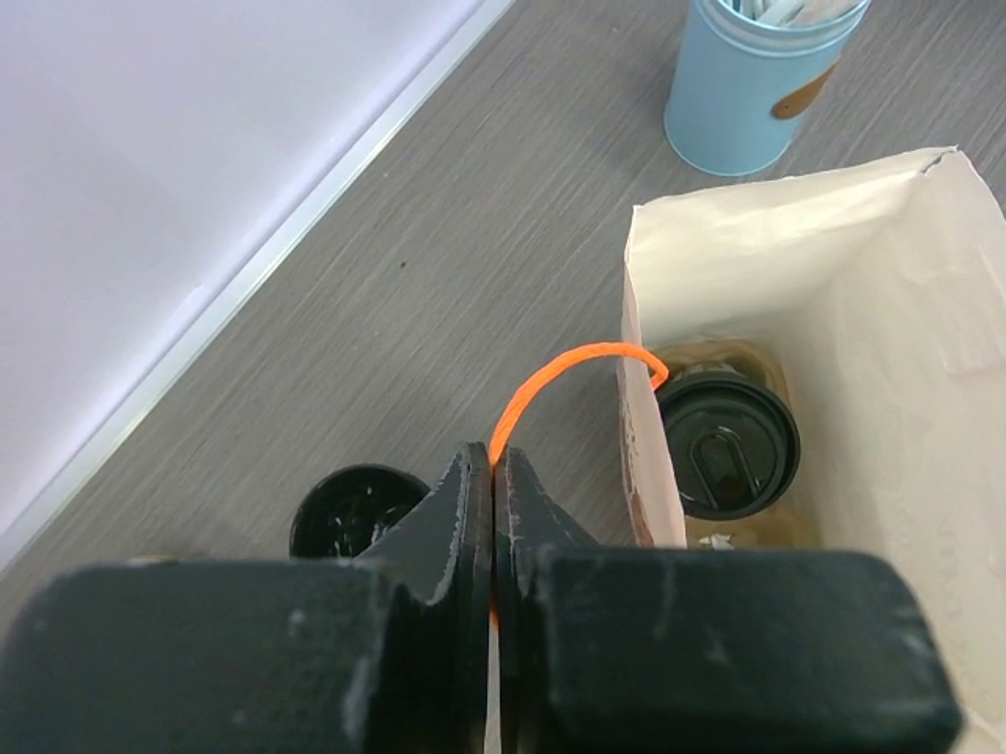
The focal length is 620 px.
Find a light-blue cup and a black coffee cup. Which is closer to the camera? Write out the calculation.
Light-blue cup: at (742, 74), depth: about 40.0 cm
Black coffee cup: at (731, 432), depth: about 33.7 cm
Compare the depths: 33.7 < 40.0
Closer to the camera: black coffee cup
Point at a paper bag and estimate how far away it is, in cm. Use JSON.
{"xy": [865, 274], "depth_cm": 28.5}
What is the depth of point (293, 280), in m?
0.532
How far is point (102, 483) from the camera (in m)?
0.510
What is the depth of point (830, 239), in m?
0.266
